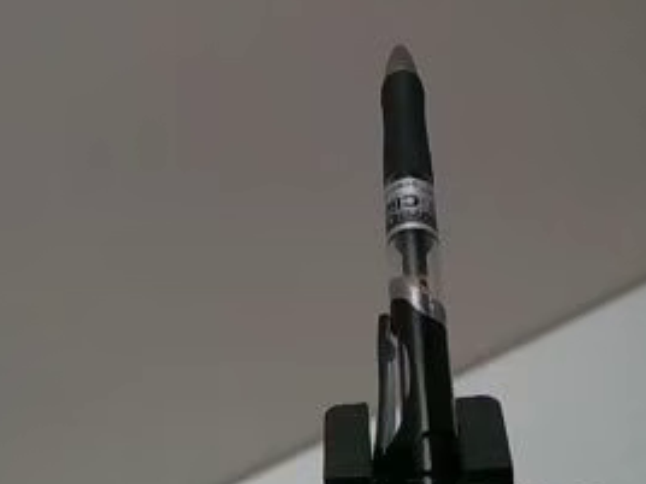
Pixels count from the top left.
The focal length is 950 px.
Q: Pick the nearer of the surface at x=582, y=167 and the surface at x=119, y=369. Answer in JSON.
A: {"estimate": "surface at x=119, y=369"}
Q: Compute the depth difference, the surface at x=471, y=90 minus the surface at x=492, y=446. (in cm) Answer in JSON.
A: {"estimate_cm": 17.9}
Q: Depth of the surface at x=468, y=362 from the viewer (cm)? Answer in JSON.
A: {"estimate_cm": 40.1}
